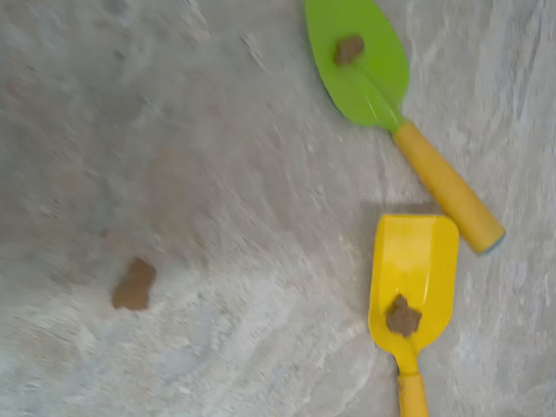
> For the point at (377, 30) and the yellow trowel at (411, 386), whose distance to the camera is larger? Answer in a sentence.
The point at (377, 30), it's more distant.
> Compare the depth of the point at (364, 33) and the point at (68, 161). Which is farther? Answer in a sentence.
The point at (364, 33) is the more distant one.
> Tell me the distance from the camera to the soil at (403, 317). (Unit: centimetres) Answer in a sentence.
It's roughly 26.8 centimeters from the lens.
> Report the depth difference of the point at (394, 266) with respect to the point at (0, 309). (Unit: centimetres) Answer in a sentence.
I'd say 4.6 centimeters.
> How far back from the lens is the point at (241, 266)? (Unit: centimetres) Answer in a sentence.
I'd say 26.1 centimeters.
